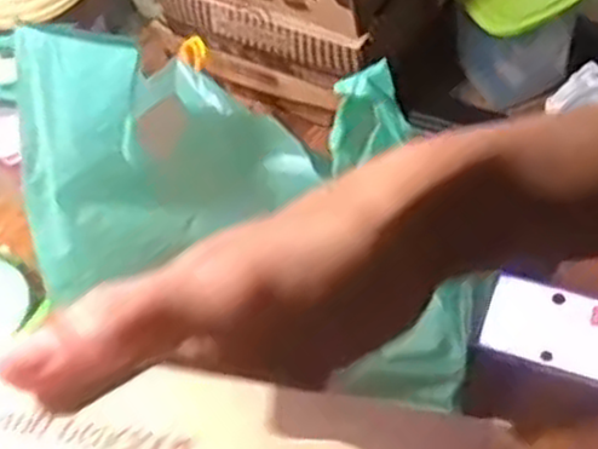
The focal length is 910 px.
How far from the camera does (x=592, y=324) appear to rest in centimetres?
68.4

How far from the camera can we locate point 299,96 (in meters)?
0.79

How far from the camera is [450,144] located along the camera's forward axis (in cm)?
26.6

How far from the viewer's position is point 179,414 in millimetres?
212

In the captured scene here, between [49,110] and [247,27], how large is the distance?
33.4 centimetres

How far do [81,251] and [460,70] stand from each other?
1.469ft

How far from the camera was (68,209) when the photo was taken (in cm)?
46.1

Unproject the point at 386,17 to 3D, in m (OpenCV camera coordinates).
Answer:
(0.072, -0.170, 0.731)

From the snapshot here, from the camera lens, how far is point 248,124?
1.597 feet

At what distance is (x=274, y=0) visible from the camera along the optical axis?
0.70 meters

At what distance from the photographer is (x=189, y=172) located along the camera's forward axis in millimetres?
495

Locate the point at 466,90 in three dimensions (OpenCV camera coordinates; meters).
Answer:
(0.152, -0.122, 0.808)

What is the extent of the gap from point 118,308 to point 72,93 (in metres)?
0.22

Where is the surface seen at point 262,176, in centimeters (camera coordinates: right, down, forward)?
(-1.9, -2.7, 48.8)

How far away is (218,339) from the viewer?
22.8 centimetres
